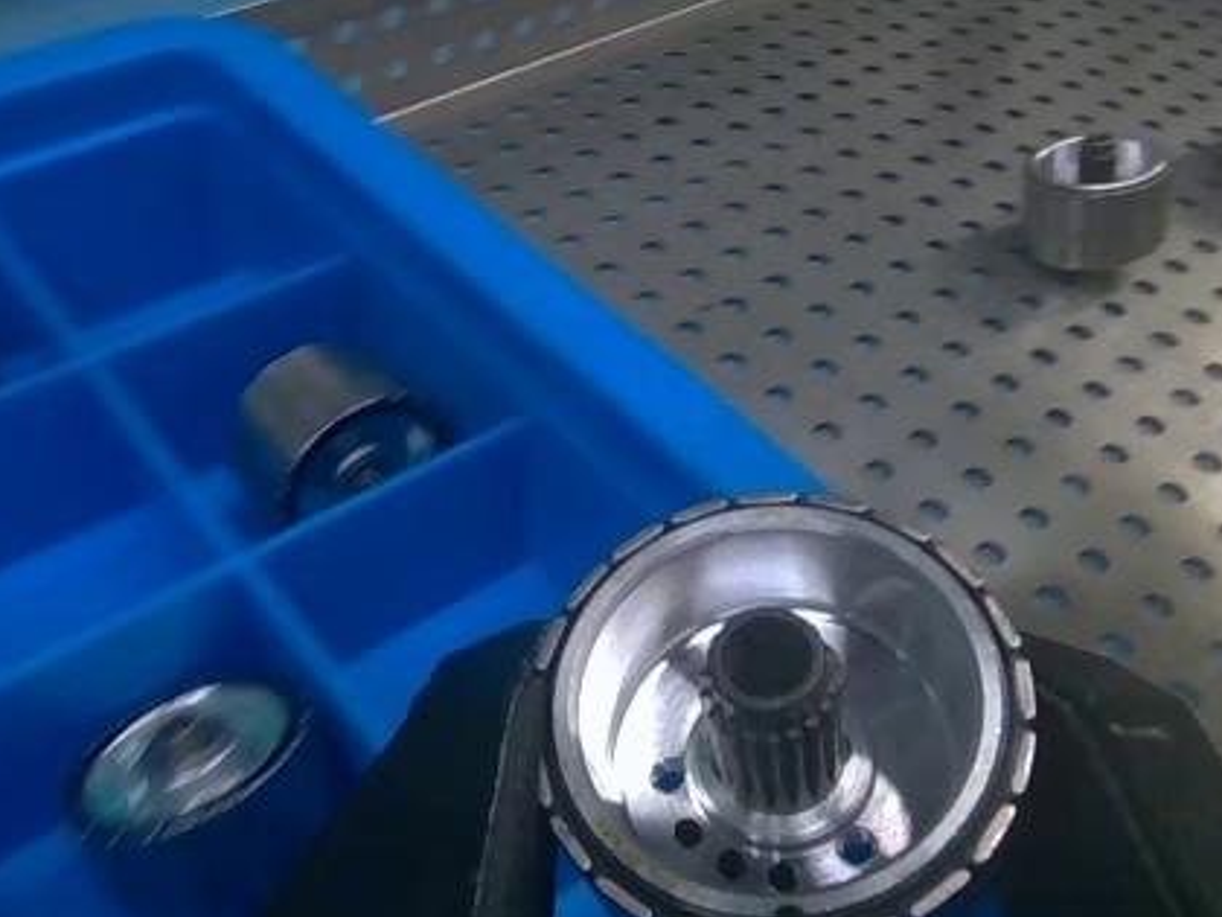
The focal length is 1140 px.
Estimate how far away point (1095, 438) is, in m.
0.256
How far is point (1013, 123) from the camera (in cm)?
34.6
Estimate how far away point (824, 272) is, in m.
0.292
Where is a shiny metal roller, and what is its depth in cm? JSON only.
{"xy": [784, 746], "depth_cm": 7.8}
